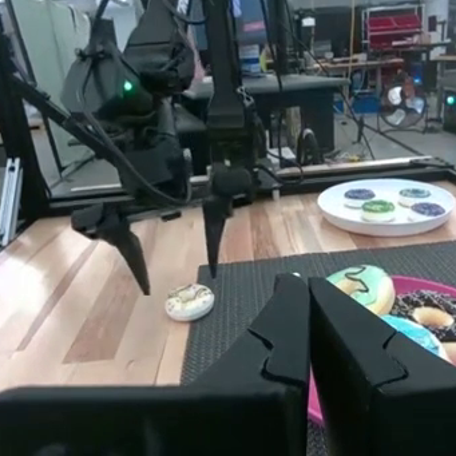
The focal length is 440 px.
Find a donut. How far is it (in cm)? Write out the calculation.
Pixel: (190, 302)
Opposite edges: (165, 310), (215, 295)
Apparent size = √((215 − 165)² + (310 − 295)²) = 52 px
True size ≈ 5.0 cm
Distance = focal length × true size ÷ apparent size = 440 × 5.0 ÷ 52 = 42.3 cm
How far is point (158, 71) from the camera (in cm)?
44.2
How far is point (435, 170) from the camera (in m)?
0.786
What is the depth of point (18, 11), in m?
2.650
